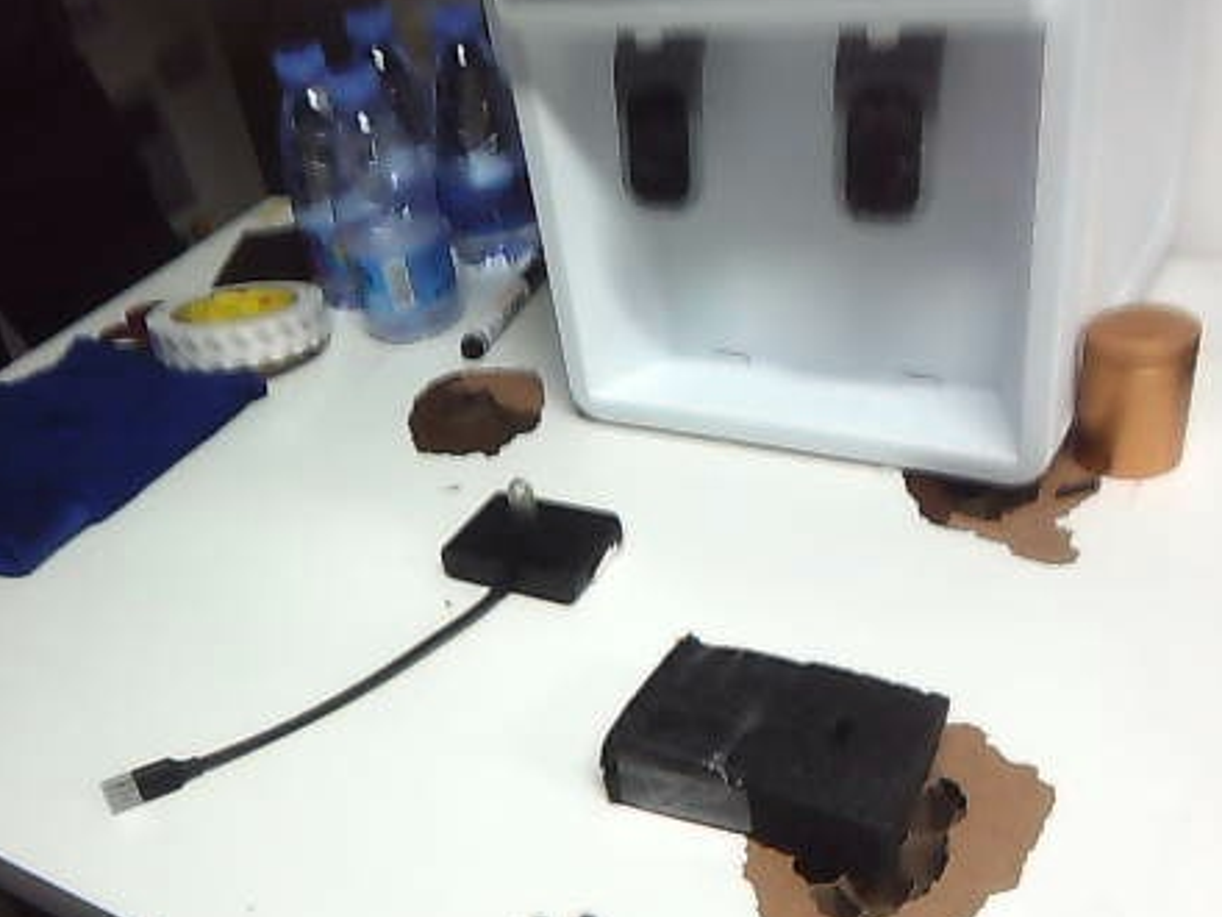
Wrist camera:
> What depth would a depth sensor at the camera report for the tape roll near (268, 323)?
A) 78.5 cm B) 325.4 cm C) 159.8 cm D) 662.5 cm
A)
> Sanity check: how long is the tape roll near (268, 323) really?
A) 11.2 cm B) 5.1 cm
A)
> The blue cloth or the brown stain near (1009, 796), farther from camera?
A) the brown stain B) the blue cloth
B)
